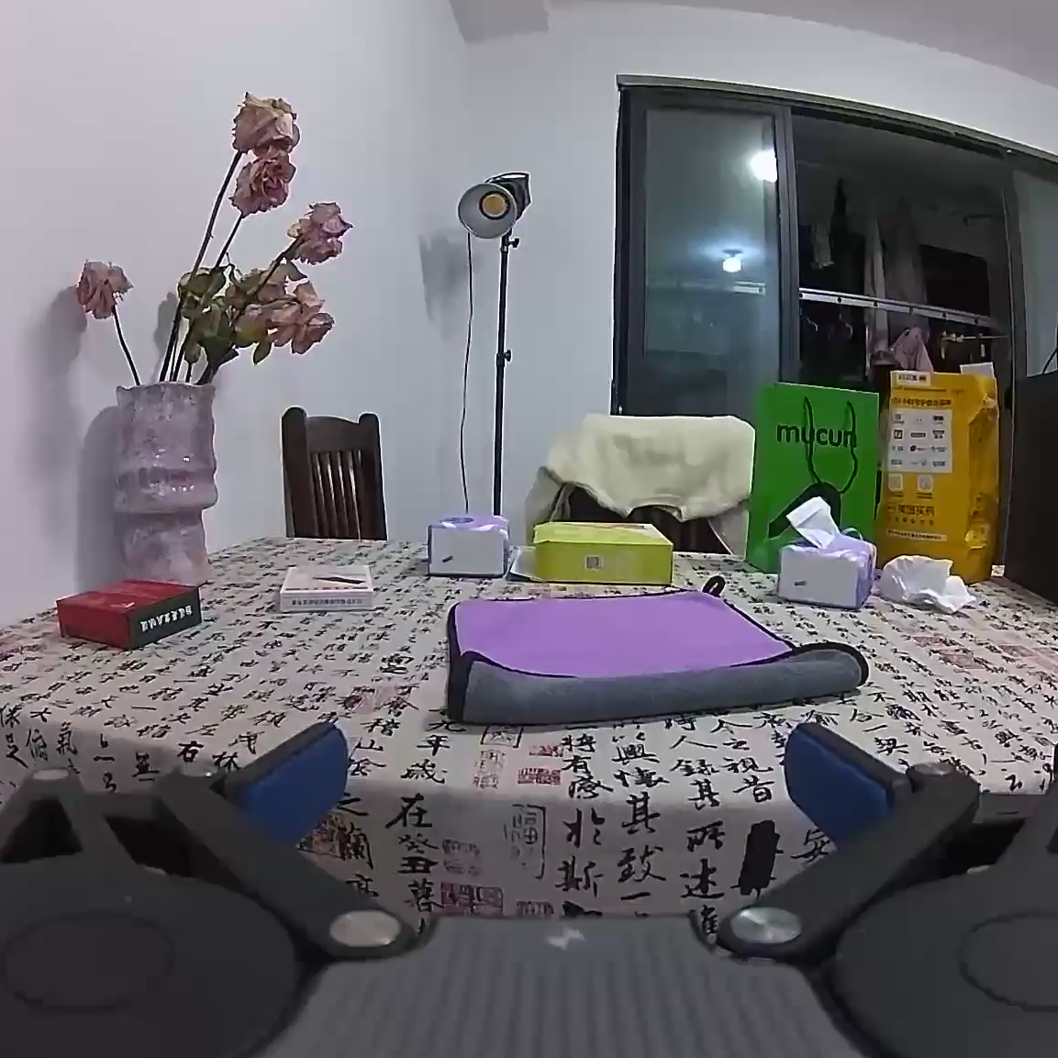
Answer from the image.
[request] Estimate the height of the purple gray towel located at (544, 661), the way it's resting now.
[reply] It stands 3.4 centimetres high.
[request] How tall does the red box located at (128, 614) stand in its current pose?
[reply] It's 3.6 centimetres tall.
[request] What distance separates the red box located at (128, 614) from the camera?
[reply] Its depth is about 48.5 centimetres.
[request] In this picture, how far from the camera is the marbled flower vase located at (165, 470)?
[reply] Around 66.3 centimetres.
